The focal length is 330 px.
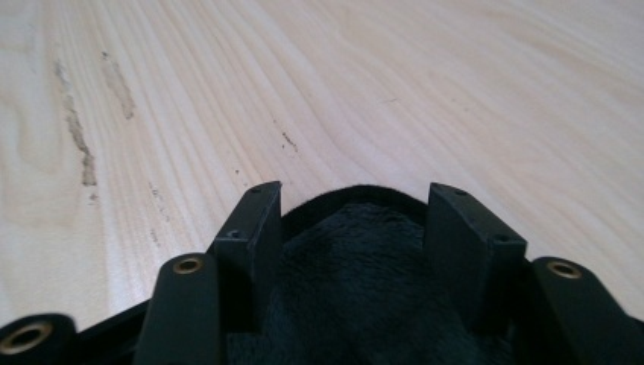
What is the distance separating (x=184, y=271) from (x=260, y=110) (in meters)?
0.107

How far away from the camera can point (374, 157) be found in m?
0.141

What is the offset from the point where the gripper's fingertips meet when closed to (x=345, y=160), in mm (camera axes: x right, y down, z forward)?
(1, -16, 29)

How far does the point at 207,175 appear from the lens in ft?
0.456

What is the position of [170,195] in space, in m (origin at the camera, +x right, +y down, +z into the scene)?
(-0.062, 0.005, 0.135)

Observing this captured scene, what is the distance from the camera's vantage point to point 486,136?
146mm

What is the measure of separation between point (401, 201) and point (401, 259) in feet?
0.076

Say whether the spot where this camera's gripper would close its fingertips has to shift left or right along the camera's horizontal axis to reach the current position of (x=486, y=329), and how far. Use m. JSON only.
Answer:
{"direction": "right", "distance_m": 0.028}

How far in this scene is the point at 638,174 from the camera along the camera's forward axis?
0.438 feet

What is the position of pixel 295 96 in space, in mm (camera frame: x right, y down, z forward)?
(-13, -42, 162)

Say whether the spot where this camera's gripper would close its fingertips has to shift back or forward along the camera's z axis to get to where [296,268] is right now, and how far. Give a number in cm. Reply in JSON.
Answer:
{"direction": "back", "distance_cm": 1.8}

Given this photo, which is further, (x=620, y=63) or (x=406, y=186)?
(x=620, y=63)

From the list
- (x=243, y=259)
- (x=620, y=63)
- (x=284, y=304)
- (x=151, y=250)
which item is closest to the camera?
(x=243, y=259)

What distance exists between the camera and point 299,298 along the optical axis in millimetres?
91

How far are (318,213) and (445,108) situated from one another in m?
0.088

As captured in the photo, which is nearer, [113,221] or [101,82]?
[113,221]

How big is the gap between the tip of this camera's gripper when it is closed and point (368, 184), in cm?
2.3

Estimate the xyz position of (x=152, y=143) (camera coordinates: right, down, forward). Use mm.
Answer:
(-77, -17, 149)

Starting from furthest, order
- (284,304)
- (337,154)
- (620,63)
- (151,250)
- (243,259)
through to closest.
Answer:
(620,63)
(337,154)
(151,250)
(284,304)
(243,259)

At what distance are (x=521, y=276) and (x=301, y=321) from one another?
0.056m

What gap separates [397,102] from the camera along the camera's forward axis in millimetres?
158

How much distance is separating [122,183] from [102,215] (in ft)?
0.050

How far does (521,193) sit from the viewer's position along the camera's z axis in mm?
130

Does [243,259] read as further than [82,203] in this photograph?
No

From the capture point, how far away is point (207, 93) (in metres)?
0.165

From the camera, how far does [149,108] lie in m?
0.161

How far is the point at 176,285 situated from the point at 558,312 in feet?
0.217
